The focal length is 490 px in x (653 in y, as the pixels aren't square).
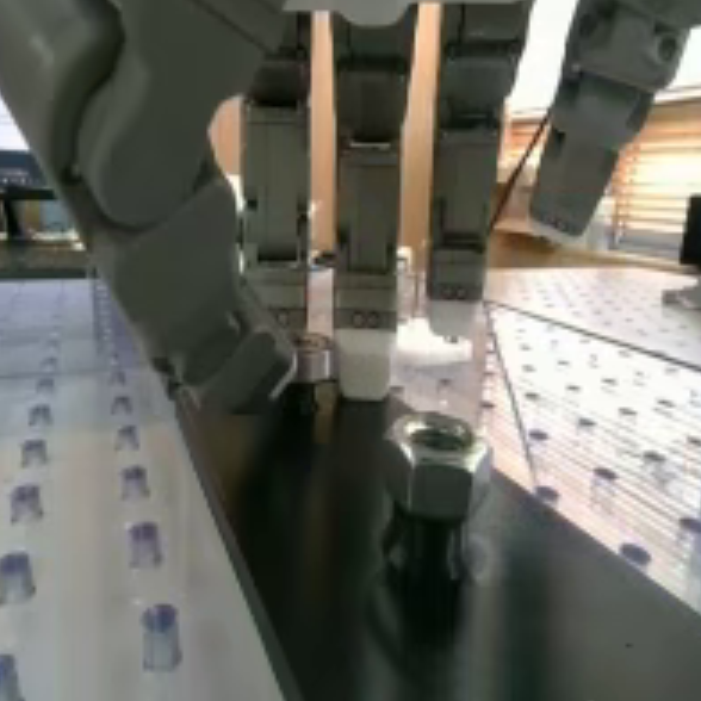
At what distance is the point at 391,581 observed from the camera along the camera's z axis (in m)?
0.088

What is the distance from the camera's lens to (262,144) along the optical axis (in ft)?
0.470

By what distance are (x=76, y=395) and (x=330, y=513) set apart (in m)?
0.116

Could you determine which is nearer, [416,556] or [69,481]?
[416,556]

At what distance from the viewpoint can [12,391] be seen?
0.172 meters

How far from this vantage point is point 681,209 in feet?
7.785

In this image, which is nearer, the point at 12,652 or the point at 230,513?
the point at 12,652

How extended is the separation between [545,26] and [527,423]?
352.6cm

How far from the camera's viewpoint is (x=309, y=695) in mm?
67

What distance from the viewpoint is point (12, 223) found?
91.5cm

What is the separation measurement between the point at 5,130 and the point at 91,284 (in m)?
0.689

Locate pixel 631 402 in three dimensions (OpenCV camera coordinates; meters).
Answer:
(0.113, 0.016, 0.197)

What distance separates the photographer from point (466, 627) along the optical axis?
7.9 centimetres

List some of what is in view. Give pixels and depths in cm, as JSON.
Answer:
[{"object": "black bar", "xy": [527, 627], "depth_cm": 8.0}]

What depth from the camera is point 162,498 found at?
4.70 inches

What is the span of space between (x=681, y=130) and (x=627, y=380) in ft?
9.047

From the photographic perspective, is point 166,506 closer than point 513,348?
Yes

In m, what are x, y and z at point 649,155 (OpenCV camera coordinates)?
(1.558, -0.767, 2.560)
